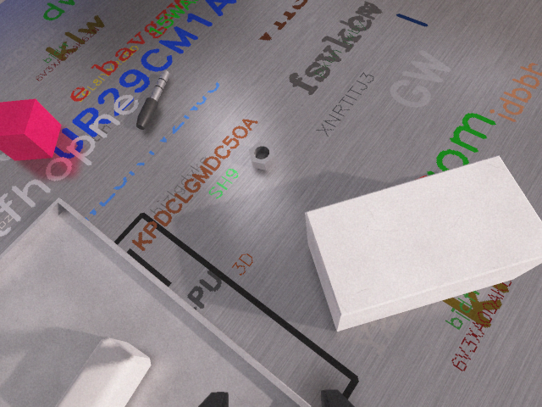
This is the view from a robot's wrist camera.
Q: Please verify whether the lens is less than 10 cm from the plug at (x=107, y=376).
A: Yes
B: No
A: B
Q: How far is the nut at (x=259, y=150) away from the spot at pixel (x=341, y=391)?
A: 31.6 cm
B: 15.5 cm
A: B
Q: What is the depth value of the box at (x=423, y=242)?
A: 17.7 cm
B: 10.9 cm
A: A
